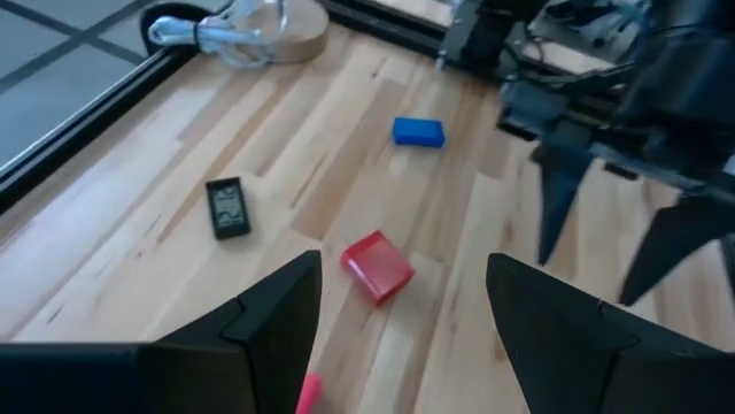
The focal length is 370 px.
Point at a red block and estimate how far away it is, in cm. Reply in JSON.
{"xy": [377, 267], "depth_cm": 34.3}
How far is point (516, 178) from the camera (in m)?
0.477
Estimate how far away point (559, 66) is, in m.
0.626
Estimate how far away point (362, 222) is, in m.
0.399
